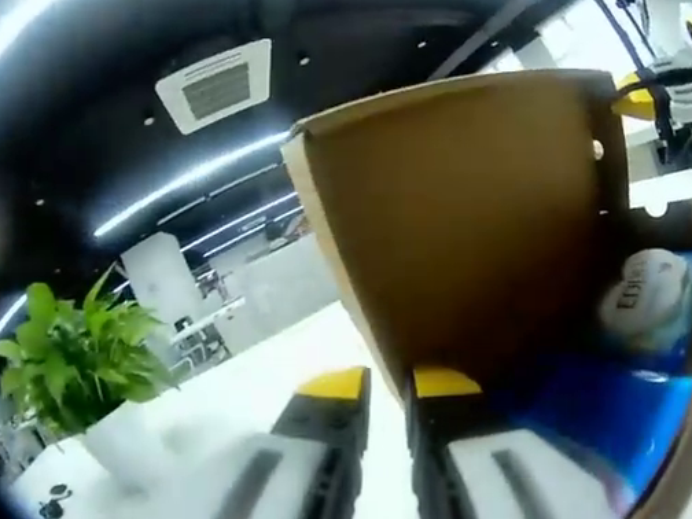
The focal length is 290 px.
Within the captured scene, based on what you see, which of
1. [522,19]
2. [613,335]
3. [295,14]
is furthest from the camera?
[522,19]

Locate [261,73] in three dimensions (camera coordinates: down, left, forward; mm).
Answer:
(-1564, 779, 2029)

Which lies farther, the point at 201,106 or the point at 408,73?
the point at 408,73

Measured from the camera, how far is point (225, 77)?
6.062ft

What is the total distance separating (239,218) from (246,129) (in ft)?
8.20

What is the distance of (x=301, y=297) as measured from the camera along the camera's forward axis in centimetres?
107.7

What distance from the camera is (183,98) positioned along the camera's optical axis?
179.3 centimetres

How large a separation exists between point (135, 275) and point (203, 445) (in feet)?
16.97

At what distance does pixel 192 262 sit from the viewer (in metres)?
5.31

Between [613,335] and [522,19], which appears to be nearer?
[613,335]

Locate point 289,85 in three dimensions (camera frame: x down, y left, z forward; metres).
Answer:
(-1.834, 0.665, 2.651)

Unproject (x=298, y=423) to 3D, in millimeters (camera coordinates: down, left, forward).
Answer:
(50, 16, 77)

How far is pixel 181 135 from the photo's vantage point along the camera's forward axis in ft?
8.01

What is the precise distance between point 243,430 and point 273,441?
0.41 m

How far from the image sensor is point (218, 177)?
12.994 ft

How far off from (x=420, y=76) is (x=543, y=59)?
203.6 centimetres

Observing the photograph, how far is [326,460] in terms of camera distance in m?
0.06

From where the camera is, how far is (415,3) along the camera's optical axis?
194.0 centimetres

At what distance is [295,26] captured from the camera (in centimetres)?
181.4

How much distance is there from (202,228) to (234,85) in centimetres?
374.5

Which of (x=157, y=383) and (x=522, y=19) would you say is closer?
(x=157, y=383)

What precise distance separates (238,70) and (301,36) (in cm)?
66.1

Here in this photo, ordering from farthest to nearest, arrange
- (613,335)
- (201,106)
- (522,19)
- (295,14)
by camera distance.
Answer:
(522,19) > (201,106) > (295,14) > (613,335)
